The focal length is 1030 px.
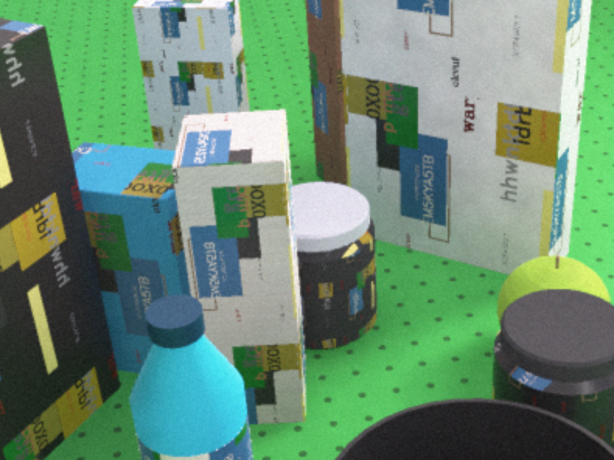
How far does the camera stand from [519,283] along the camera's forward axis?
29.05 inches

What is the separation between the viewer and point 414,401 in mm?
737

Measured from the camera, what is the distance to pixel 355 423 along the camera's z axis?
0.722 meters

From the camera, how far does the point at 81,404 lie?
2.401 feet

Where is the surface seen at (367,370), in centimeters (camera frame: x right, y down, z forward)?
(4.5, 10.5, 76.9)

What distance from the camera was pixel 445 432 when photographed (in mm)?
605

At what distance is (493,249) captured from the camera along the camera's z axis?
0.858 meters

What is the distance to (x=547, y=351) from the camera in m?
0.597

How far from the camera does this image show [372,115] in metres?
0.856

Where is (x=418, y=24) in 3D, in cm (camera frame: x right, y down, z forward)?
(8.6, -15.8, 79.0)

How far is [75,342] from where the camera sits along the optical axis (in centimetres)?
71.0
